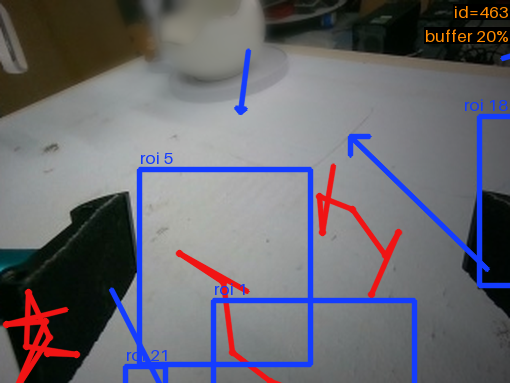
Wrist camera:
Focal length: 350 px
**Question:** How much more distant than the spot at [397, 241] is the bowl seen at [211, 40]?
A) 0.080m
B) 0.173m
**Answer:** B

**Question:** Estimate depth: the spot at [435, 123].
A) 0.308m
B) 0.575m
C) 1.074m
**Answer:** A

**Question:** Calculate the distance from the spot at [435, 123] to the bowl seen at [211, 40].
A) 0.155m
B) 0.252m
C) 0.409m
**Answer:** B

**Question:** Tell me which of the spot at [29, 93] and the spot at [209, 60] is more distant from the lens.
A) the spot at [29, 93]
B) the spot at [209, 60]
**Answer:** A

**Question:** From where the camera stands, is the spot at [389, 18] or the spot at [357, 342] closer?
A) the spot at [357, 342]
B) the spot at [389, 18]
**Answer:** A

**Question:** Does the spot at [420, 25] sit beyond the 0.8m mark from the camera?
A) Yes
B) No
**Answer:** A

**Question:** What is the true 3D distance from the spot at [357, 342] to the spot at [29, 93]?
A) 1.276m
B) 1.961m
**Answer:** B

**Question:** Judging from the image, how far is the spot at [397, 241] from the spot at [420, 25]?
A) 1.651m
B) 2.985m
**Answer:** A

